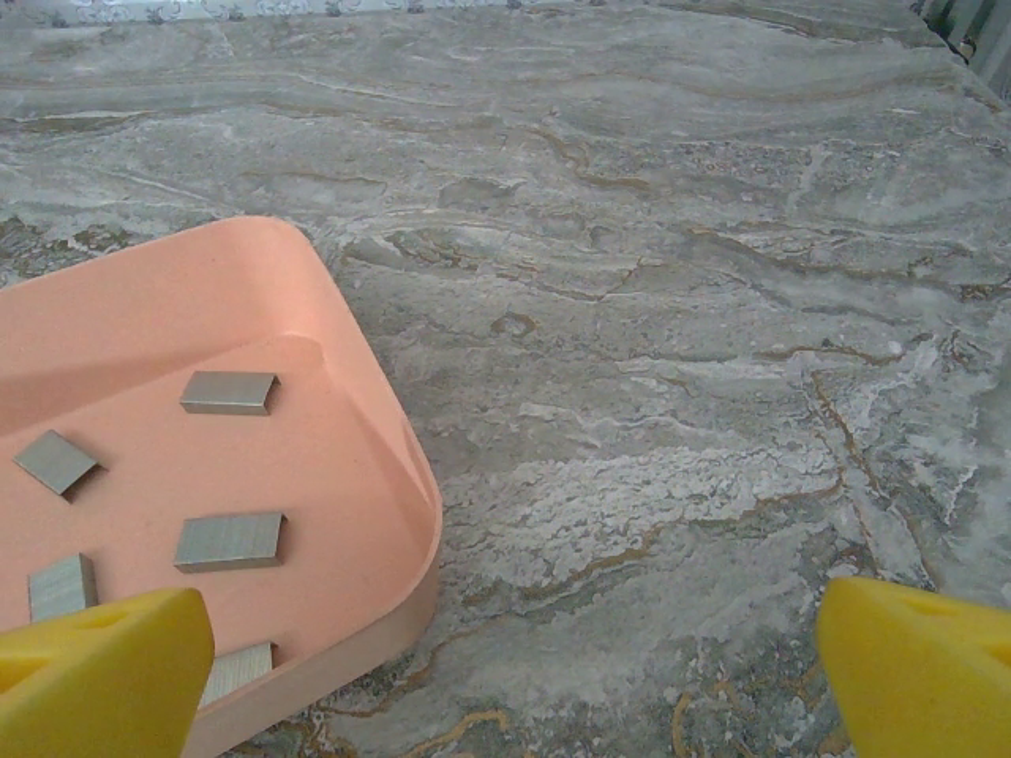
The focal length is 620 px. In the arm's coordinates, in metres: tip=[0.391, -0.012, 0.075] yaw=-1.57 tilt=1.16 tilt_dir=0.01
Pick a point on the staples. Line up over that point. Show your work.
Staples: at (231, 542)
Going straight down, the gripper lands at: (523, 709)
Error right in the image: about -0.074 m
Error up in the image: about 0.038 m
Image right, in the arm's axes = (cos(yaw), sin(yaw)) = (cos(-1.57), sin(-1.57)) = (0.001, -1.000)
Image up, in the arm's axes = (-sin(yaw), cos(yaw)) = (1.000, 0.001)
Move = error right * image right + error up * image up = -0.074 * (0.001, -1.000) + 0.038 * (1.000, 0.001) = (0.038, 0.074) m
New position = tip + move = (0.391, -0.012) + (0.038, 0.074) = (0.429, 0.062) m
Length of the move = sqrt(0.038^2 + 0.074^2) = 0.083 m
Lined up before moving (within 0.02 m)? 0.083 >= 0.02, so no
